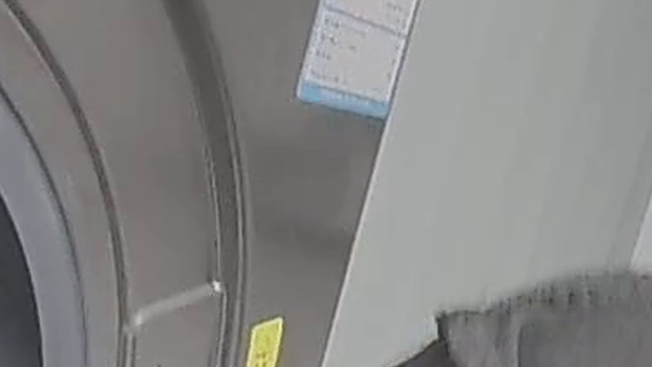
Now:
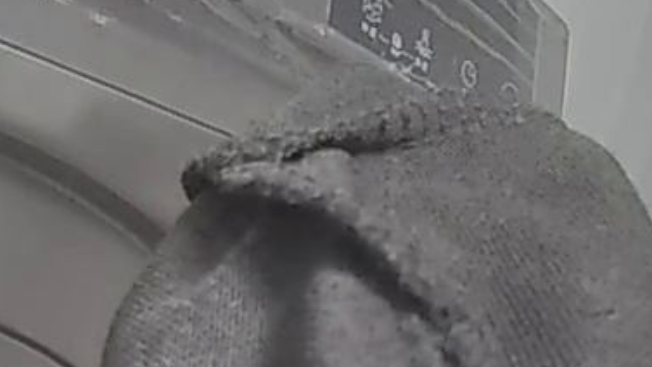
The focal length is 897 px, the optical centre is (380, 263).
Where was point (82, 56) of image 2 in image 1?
out of view
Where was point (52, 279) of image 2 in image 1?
out of view
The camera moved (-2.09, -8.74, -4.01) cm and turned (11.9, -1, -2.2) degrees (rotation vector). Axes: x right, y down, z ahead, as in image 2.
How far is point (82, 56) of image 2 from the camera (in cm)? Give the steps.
Match in image 1: out of view, so can't triangulate
Depth by eye: about 23.7 cm
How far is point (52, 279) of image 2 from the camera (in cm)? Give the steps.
Match in image 1: out of view, so can't triangulate
Depth by eye: about 26.1 cm
